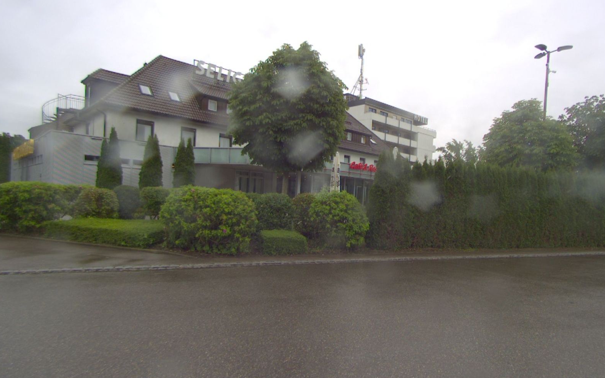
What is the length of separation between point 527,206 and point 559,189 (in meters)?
2.00

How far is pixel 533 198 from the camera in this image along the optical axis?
14189 mm

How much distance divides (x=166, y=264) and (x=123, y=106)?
2093 centimetres

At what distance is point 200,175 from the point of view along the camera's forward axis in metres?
24.5

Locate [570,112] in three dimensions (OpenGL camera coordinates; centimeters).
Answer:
(1799, 492, -2510)

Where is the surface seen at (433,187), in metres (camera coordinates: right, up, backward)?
(4.32, 0.04, -12.34)

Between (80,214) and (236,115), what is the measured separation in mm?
6566

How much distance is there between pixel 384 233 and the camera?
38.1 feet

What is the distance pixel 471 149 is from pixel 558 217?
6987 cm

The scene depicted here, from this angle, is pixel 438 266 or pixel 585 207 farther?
pixel 585 207

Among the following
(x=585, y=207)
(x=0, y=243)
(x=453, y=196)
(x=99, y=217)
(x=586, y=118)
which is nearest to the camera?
(x=0, y=243)

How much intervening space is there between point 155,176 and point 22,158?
1433 cm

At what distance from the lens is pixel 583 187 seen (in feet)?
50.0

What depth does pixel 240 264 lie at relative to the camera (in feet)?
31.9

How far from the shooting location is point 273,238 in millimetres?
9990

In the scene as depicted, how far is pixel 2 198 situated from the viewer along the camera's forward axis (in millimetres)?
10840

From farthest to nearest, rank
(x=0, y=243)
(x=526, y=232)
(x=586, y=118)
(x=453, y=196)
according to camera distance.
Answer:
(x=586, y=118) → (x=526, y=232) → (x=453, y=196) → (x=0, y=243)

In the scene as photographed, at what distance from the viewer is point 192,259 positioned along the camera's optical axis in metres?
9.48

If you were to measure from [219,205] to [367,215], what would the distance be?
4.68m

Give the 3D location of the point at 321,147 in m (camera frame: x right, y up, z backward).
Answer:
(0.76, 1.56, -15.04)

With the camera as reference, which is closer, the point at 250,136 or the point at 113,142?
the point at 250,136

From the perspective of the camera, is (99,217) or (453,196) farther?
(453,196)

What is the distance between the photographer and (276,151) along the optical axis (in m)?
14.5
